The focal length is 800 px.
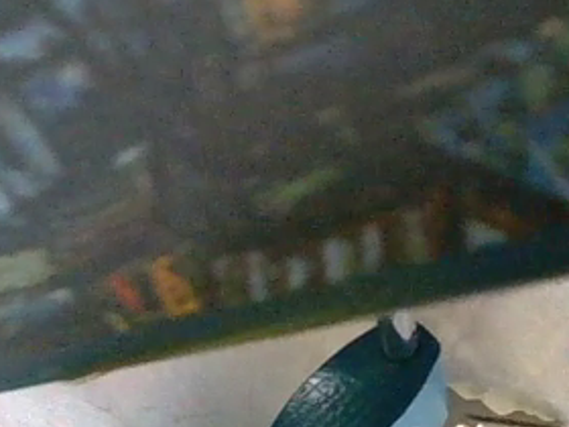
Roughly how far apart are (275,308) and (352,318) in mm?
16

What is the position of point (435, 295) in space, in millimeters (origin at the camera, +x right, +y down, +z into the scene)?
(25, 14, 130)

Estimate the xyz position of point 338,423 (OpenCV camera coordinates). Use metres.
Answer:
(0.007, 0.025, 0.095)

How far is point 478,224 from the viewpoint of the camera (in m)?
0.118

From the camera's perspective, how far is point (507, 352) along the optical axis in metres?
0.128

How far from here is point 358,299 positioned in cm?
13.9

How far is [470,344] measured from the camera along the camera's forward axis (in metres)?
0.131

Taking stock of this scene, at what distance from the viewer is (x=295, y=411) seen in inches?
3.84

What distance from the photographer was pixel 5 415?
23.5 cm

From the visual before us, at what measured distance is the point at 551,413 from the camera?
129 mm

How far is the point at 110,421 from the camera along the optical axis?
8.10 inches

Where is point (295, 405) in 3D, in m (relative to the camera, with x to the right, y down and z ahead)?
(0.002, 0.024, 0.098)

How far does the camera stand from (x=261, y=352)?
0.160 meters
